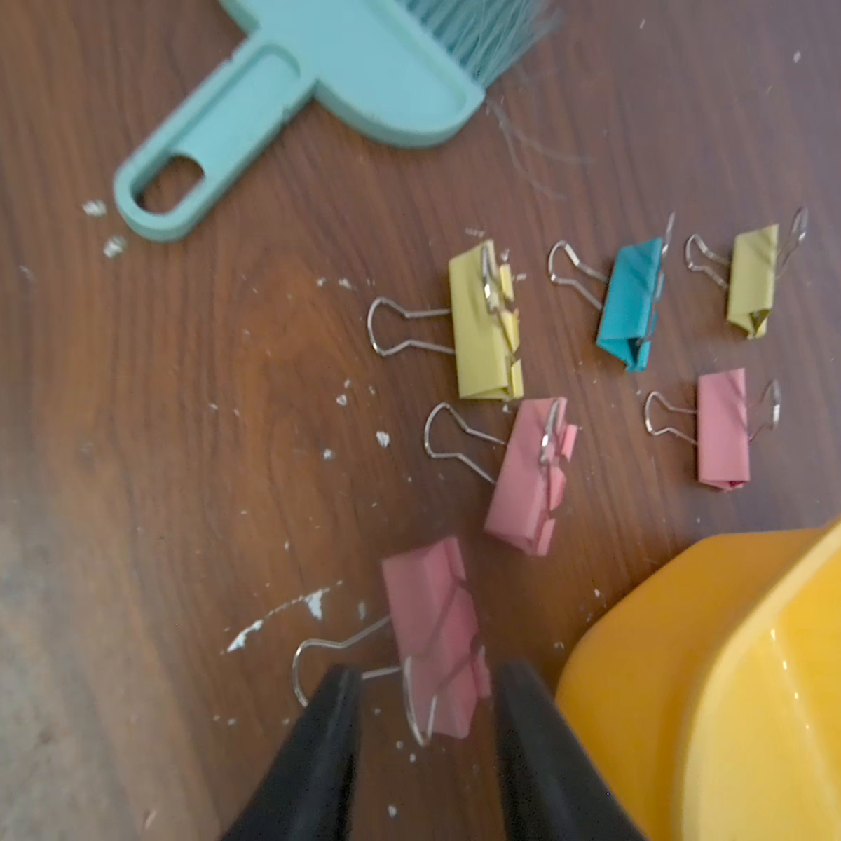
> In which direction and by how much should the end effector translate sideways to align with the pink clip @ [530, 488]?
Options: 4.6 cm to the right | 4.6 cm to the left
4.6 cm to the right
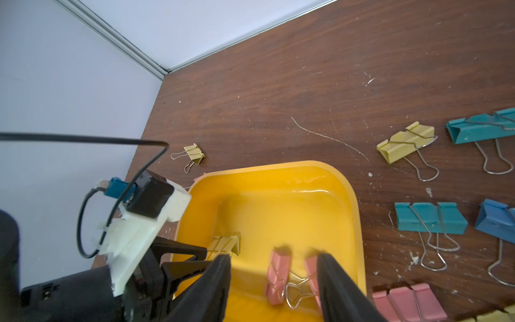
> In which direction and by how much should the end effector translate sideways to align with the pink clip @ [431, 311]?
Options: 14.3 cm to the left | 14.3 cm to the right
14.3 cm to the right
